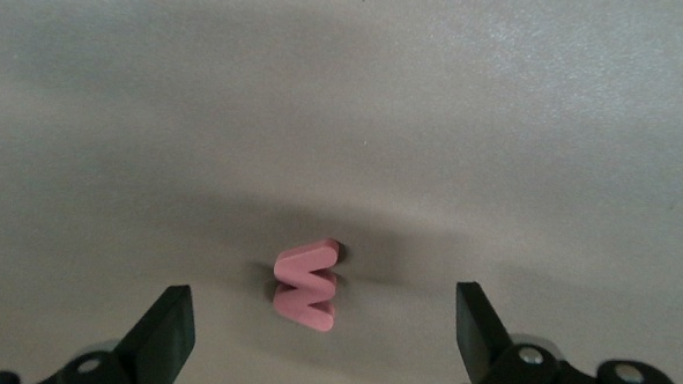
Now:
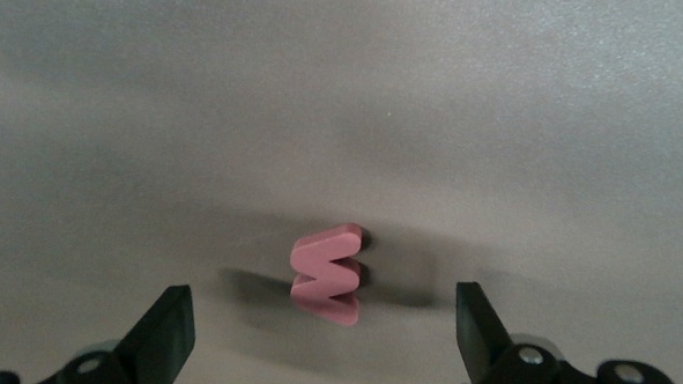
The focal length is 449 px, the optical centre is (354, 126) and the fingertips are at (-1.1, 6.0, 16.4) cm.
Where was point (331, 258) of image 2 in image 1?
[310, 270]
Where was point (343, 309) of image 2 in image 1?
[320, 315]
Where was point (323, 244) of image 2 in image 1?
[303, 257]
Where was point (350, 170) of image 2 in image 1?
[331, 190]
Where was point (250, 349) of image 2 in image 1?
[245, 342]
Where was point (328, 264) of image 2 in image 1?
[308, 274]
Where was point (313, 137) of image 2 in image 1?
[298, 160]
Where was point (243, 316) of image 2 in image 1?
[239, 311]
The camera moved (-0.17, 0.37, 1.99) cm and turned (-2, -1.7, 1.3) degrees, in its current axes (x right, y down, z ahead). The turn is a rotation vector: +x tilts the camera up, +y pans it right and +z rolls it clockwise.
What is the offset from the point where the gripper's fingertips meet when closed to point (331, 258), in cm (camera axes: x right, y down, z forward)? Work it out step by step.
Match in image 1: (310, 270)
Lens distortion: small
Corrected for the turn = (310, 270) rotated by (2, 1.7, -1.3) degrees = (327, 253)
Parallax in y = 253 − 258 = -5 px, too small to triangulate
Depth by eye ≈ 15.1 cm
Right of the camera = (x − centre x) × depth ÷ focal length = (331 − 354) × 15.1 ÷ 449 = -0.8 cm
Down from the camera = (y − centre y) × depth ÷ focal length = (258 − 126) × 15.1 ÷ 449 = 4.4 cm
From the fingertips = (right, down, depth) − fingertips = (-0.8, 4.4, 15.1) − (-1.1, 6.0, 16.4) = (0.3, -1.6, -1.3) cm
Would closing now pinch that exact spot? maybe
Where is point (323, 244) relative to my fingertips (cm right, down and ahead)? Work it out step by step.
Match in image 1: (303, 257)
Lens distortion: small
Corrected for the turn = (303, 257) rotated by (2, 1.7, -1.3) degrees = (320, 241)
Parallax in x = 320 − 323 = -3 px, too small to triangulate
Depth by eye ≈ 15.0 cm
Right of the camera = (x − centre x) × depth ÷ focal length = (323 − 354) × 15.0 ÷ 449 = -1.0 cm
Down from the camera = (y − centre y) × depth ÷ focal length = (244 − 126) × 15.0 ÷ 449 = 3.9 cm
From the fingertips = (right, down, depth) − fingertips = (-1.0, 3.9, 15.0) − (-1.1, 6.0, 16.4) = (0.1, -2.1, -1.4) cm
Would closing now pinch that exact spot? no
